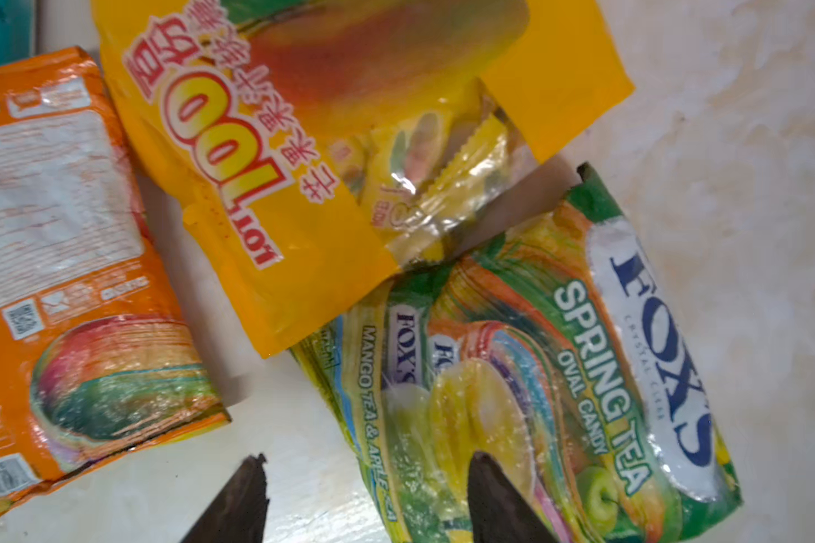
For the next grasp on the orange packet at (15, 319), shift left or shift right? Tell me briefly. Pretty sure it's left.
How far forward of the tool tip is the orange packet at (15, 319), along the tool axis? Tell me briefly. Approx. 5.5 centimetres.
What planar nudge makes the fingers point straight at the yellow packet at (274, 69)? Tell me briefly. Translate 2.6 centimetres left and 8.5 centimetres up.
